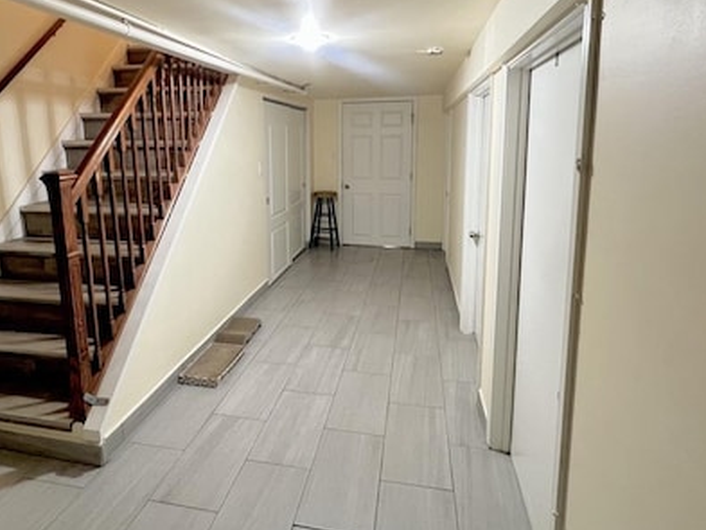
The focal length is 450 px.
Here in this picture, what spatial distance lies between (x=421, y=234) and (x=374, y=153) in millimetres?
1271

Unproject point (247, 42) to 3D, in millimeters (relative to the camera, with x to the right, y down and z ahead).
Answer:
(-644, -1353, 2487)

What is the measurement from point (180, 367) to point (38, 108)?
82.4 inches

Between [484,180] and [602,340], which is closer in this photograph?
[602,340]

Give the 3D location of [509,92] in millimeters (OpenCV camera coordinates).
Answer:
(689, -783, 1970)

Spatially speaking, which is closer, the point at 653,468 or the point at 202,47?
the point at 653,468

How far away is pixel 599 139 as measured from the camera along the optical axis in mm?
1071

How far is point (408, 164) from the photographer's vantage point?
595 centimetres

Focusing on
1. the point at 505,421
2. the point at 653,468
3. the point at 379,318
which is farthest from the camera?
the point at 379,318

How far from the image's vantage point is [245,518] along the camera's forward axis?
1.91 m

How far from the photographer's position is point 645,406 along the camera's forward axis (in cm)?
90

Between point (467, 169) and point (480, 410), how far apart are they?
5.76ft

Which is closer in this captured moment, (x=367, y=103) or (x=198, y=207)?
(x=198, y=207)

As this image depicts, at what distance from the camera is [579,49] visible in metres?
1.34

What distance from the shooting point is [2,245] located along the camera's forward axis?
2.69 metres

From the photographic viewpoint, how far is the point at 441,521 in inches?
77.1

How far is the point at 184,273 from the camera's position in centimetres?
277

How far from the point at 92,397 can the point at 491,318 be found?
6.46ft

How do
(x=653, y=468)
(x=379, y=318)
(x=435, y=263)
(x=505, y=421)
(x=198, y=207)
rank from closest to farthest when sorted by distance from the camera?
1. (x=653, y=468)
2. (x=505, y=421)
3. (x=198, y=207)
4. (x=379, y=318)
5. (x=435, y=263)

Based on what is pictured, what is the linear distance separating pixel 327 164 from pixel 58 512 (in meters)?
4.94

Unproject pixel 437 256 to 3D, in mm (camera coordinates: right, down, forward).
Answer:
(1054, -169, 5897)

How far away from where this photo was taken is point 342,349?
3345mm

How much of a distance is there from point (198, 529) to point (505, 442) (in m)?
1.43
